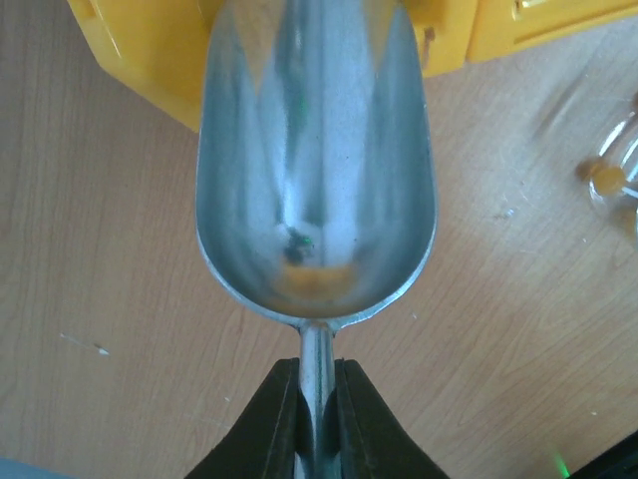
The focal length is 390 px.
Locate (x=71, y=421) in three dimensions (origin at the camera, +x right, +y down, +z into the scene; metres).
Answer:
(-0.234, 0.173, 0.370)

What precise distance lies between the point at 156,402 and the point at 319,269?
305 mm

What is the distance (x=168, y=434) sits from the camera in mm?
366

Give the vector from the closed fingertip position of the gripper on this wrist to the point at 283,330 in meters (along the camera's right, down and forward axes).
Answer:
(-0.024, 0.031, 0.189)

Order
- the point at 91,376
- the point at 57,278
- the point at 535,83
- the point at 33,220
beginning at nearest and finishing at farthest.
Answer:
the point at 535,83 < the point at 33,220 < the point at 57,278 < the point at 91,376

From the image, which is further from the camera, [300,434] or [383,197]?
[383,197]

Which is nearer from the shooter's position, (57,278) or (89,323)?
(57,278)

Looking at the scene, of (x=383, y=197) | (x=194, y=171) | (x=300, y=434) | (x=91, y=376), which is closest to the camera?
(x=300, y=434)

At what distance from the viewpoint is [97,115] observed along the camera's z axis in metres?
0.213

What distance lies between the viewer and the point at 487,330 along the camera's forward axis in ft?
0.879

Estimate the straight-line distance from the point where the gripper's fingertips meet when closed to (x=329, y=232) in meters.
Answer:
0.040

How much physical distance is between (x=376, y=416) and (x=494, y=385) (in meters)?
0.276

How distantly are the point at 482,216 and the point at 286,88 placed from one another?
157 millimetres

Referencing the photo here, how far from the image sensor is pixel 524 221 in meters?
0.224

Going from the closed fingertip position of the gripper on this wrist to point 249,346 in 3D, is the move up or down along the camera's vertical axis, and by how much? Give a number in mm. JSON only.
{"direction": "down", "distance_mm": 45}

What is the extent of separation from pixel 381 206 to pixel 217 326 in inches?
8.39

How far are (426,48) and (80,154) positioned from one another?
0.199 meters

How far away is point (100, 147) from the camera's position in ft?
0.732

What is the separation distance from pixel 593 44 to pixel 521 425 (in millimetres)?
281

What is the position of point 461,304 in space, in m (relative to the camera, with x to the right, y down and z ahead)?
(0.097, 0.042, 0.259)

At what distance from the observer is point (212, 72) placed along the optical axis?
0.111 meters

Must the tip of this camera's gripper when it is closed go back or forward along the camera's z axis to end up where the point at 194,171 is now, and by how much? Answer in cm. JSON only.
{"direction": "forward", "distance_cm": 13.1}

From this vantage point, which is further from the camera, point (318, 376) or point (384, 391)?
point (384, 391)

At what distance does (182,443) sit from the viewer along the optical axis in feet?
1.221

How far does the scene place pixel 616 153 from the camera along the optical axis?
0.200 meters

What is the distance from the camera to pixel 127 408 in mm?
351

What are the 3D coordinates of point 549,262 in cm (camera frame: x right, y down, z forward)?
(14.4, 1.3, 23.7)
